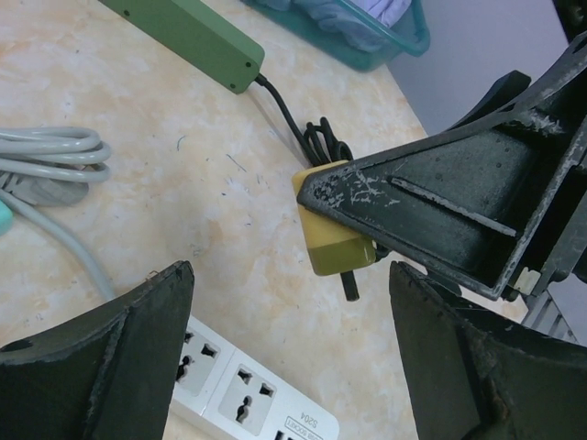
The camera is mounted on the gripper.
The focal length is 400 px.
If the image is read out row by row starting from the top, is the yellow plug at <341, 251> reached after the green adapter at <182, 23>? Yes.
Splitting the photo into two halves along a vertical line through the gripper, is the green adapter at <182, 23> found in the left or right part? Left.
If a wiper moved leftward across the whole photo, which would it pass later, the green adapter at <182, 23> or the yellow plug at <341, 251>? The green adapter.
Suppose scene points in front of the lens get negative z values. Which object's z is the minimum of the two, the green adapter at <182, 23> or the yellow plug at <341, 251>? The green adapter.
